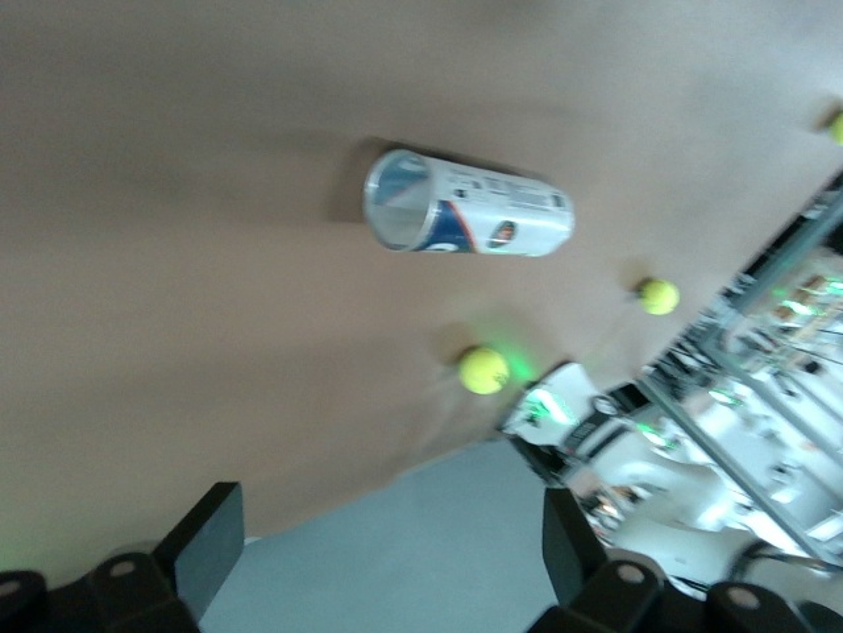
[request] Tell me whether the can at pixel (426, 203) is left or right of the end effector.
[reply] right
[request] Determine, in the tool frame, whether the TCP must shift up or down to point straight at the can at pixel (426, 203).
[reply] up
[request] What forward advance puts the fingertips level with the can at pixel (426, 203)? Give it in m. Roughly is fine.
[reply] about 0.25 m
